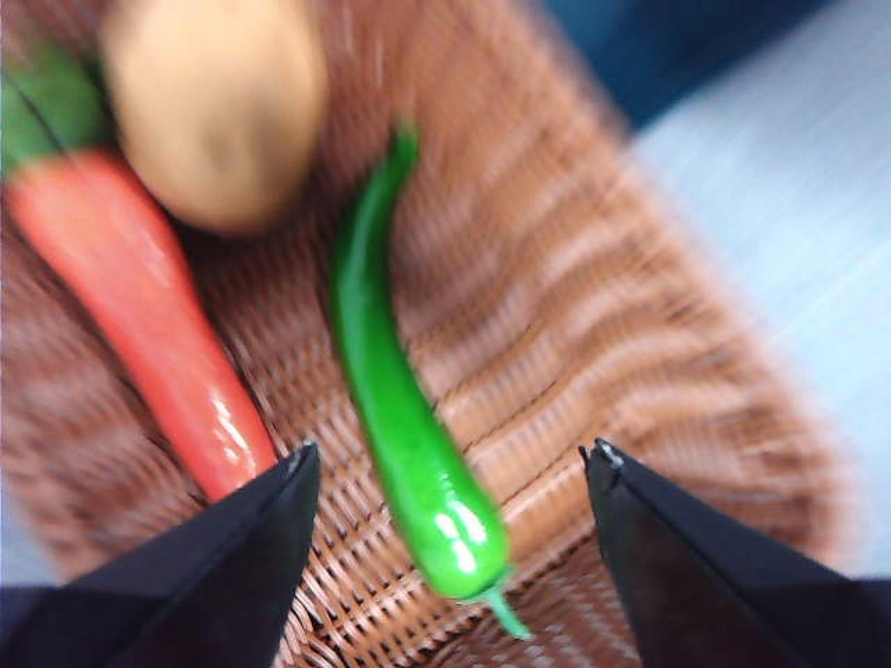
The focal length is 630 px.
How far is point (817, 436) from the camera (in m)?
0.190
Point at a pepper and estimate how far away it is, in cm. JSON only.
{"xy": [78, 205], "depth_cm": 19.6}
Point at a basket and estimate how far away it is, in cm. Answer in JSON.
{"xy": [564, 319], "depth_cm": 23.6}
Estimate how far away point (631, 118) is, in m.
0.266
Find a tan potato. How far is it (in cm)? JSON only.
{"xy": [217, 82], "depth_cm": 18.5}
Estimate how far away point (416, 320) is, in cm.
23.9
